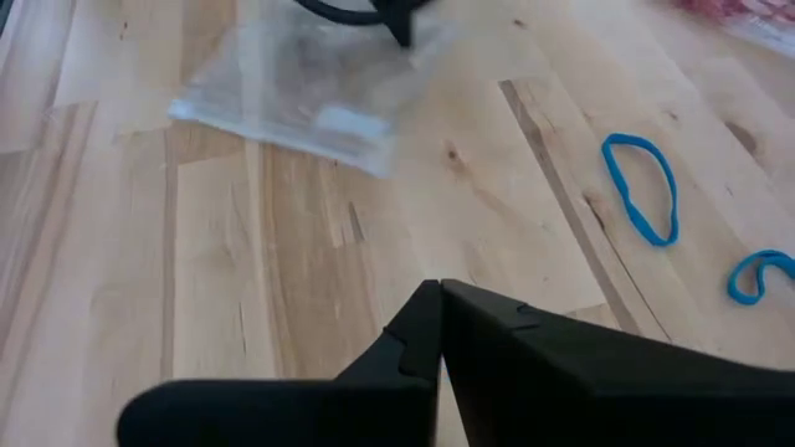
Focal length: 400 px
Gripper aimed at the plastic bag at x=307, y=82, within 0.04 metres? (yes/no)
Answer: No
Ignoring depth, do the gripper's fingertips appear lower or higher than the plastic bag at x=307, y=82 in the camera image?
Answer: Lower
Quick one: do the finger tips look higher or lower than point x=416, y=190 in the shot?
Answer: Lower
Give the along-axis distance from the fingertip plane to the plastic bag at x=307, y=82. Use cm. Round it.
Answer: 21 centimetres
